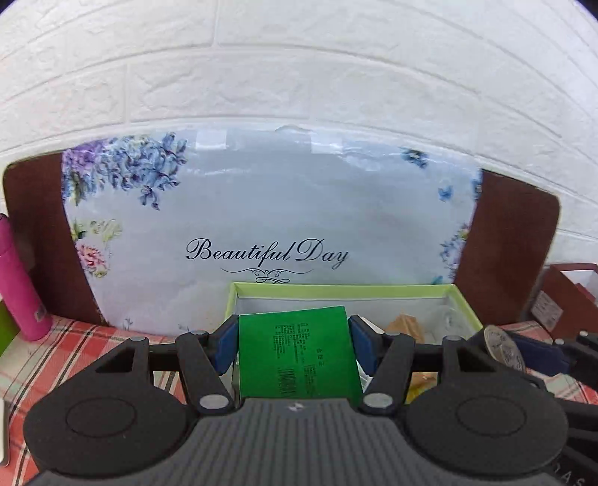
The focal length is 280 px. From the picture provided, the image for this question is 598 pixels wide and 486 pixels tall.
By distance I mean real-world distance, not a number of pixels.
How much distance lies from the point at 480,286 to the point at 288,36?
0.393 meters

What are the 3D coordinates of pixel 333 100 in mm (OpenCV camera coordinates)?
(37, -149, 240)

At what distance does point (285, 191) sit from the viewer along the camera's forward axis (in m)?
0.258

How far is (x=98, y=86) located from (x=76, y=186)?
0.116m

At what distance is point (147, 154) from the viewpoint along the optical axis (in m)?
0.230

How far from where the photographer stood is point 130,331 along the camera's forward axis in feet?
1.103

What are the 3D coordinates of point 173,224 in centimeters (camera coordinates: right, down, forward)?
(-12.5, -2.9, 26.5)

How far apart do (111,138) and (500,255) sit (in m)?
0.504

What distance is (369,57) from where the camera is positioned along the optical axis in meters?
0.217

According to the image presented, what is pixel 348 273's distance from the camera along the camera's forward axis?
11.98 inches

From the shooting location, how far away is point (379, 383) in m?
0.067

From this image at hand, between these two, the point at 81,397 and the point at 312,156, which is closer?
the point at 81,397

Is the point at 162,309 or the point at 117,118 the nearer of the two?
the point at 117,118

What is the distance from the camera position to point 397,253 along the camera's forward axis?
0.974ft

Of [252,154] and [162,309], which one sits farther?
[162,309]

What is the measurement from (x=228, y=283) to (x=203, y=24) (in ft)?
0.926

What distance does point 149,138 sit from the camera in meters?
0.228
